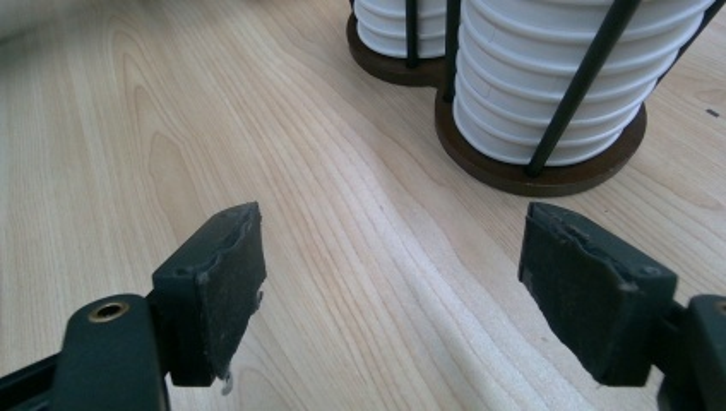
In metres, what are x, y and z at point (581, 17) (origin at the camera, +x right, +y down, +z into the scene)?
(0.069, -0.059, 0.117)

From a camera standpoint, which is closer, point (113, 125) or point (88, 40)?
point (113, 125)

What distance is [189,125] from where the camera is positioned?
252 mm

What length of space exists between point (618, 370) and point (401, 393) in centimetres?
10.1

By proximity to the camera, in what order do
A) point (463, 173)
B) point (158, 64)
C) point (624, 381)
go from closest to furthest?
point (624, 381) < point (463, 173) < point (158, 64)

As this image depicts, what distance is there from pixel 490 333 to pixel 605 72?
11.0cm

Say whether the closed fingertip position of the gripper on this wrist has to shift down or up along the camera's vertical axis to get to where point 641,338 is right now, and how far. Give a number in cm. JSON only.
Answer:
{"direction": "down", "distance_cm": 1.7}

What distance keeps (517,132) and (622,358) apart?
0.12 metres

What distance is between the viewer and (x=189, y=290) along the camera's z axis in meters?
0.06

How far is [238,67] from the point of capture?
27.5cm

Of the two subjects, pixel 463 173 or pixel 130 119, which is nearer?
pixel 463 173

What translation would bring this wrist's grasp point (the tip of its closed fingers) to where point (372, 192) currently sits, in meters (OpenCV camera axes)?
(-0.003, -0.013, 0.091)

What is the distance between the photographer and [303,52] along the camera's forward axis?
10.74 inches

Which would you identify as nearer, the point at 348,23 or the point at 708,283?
the point at 708,283

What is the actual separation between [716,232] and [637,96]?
7.5 cm

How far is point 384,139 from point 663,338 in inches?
6.84

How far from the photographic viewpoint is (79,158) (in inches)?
9.92

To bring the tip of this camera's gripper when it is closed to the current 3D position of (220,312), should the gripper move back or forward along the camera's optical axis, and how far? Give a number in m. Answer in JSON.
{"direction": "back", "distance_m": 0.041}

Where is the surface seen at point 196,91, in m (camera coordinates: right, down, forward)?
(-0.120, -0.082, 0.269)

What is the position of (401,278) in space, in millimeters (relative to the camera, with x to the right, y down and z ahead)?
(19, 35, 177)

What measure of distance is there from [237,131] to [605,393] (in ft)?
0.77

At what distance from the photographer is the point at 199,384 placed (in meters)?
0.07

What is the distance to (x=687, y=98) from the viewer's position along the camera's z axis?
20.5 centimetres

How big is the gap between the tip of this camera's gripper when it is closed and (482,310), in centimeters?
7.9

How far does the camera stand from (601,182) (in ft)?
0.60

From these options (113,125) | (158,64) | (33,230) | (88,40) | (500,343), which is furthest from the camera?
(88,40)

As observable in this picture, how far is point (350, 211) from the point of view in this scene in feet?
0.65
